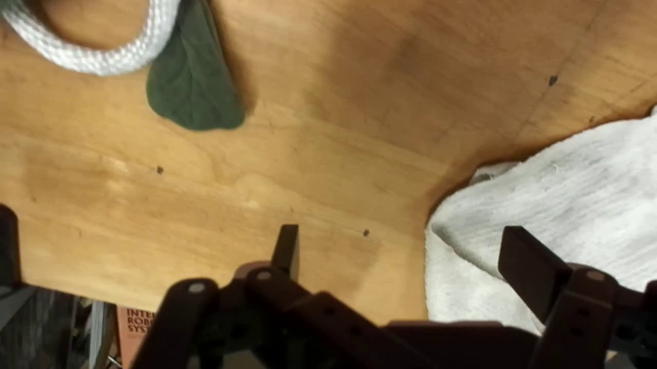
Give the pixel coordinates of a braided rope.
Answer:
[97, 60]

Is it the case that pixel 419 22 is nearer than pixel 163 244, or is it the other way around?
pixel 419 22

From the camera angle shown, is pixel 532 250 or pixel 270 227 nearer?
pixel 532 250

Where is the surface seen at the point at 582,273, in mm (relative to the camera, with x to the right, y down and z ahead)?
(78, 27, 116)

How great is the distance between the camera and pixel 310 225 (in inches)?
11.65

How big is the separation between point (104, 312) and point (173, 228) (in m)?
1.405

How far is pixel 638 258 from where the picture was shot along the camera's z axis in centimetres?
26.8

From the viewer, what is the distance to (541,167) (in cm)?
25.3

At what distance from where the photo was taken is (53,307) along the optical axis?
128.7 centimetres

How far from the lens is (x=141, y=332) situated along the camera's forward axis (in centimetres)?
85.2

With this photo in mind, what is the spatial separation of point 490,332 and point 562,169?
0.206m

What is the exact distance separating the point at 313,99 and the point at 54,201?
21.2 cm

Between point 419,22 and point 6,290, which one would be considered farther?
point 6,290

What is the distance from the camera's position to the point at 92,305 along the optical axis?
1.527 metres

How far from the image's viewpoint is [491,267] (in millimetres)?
280

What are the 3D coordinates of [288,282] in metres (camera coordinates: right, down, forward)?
(-0.012, 0.028, 0.112)

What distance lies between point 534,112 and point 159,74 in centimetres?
23.9

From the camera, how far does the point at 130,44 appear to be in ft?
0.718
